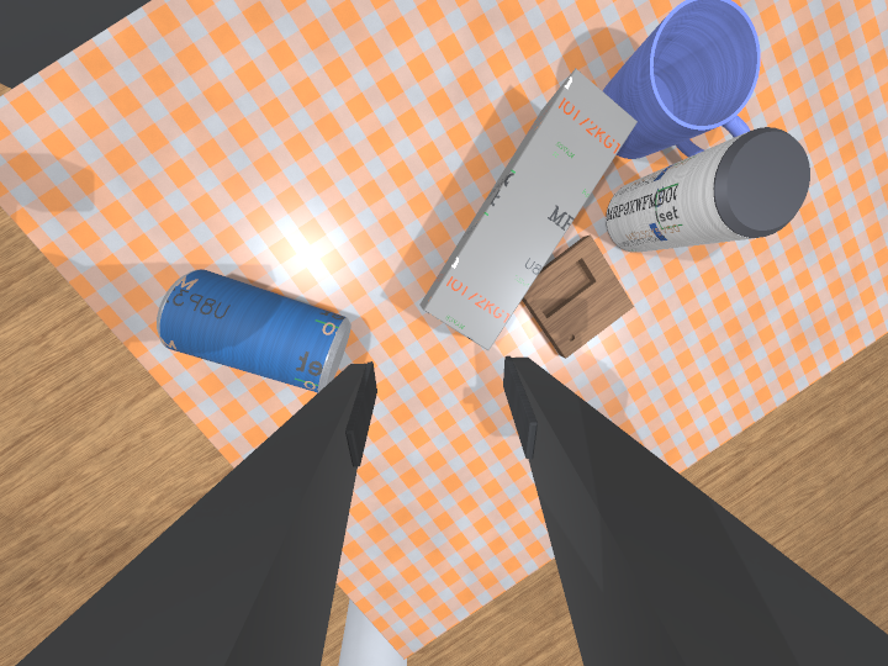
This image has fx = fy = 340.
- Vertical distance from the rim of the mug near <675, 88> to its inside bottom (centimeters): 7.1
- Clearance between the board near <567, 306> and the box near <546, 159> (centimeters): 0.8
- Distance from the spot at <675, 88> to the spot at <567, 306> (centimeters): 21.5
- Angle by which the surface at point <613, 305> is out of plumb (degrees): 90
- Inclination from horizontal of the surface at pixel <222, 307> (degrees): 30
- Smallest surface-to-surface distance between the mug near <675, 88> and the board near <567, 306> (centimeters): 7.8
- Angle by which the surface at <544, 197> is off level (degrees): 0
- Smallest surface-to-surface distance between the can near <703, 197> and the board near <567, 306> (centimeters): 2.0
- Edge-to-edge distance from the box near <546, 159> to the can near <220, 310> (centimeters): 6.1
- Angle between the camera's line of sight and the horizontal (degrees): 79
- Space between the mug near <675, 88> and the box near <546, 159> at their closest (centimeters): 0.8
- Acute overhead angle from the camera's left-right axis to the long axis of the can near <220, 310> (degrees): 20
